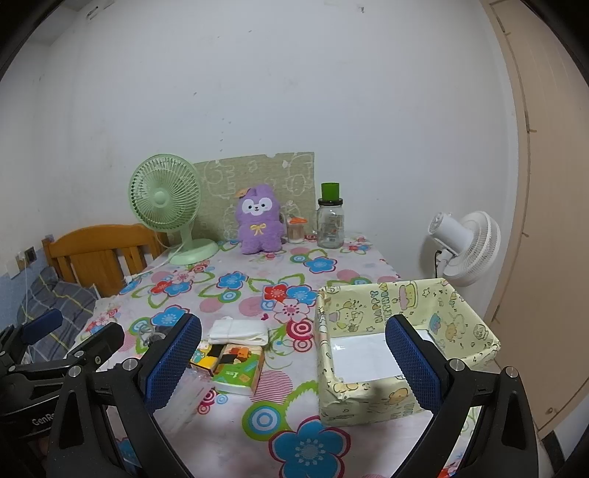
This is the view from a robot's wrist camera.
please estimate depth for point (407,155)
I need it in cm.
The depth is 68.2 cm.
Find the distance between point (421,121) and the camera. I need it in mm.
Close to 628 mm.
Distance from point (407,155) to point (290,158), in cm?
41.8 cm
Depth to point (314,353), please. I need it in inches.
Around 12.1 in.
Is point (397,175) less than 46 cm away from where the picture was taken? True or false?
false
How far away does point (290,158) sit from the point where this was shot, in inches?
Somewhere near 27.3 in.
